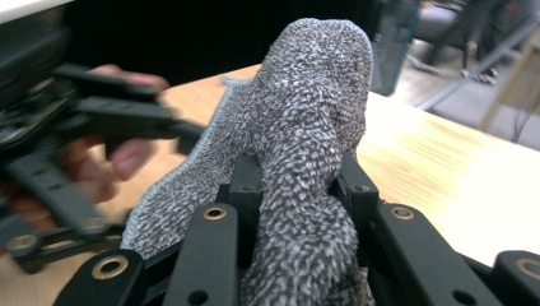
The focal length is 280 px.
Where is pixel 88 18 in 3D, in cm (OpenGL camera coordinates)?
(-48.9, 36.3, -74.4)

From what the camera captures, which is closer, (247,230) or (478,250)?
(247,230)

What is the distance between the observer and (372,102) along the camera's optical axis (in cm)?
49.3

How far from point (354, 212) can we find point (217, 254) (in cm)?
4.0

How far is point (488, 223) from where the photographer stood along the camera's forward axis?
27.8 cm

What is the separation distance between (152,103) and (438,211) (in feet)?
0.956

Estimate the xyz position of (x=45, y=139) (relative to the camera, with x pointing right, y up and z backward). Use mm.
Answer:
(-108, 6, -132)

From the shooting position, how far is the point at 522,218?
285 millimetres

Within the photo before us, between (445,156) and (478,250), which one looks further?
(445,156)

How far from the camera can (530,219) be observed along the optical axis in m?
0.284

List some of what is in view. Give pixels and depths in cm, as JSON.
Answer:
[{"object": "grey cloth", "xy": [306, 158], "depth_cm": 8.2}]

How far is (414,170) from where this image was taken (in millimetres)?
342

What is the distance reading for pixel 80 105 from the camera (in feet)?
0.474

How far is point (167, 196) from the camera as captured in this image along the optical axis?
117 millimetres

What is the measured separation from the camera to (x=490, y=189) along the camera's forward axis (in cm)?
31.9

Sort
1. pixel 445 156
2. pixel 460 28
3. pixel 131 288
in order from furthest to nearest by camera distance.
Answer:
pixel 460 28 > pixel 445 156 > pixel 131 288

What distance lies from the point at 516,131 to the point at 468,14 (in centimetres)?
173.3

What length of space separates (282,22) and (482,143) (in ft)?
3.885
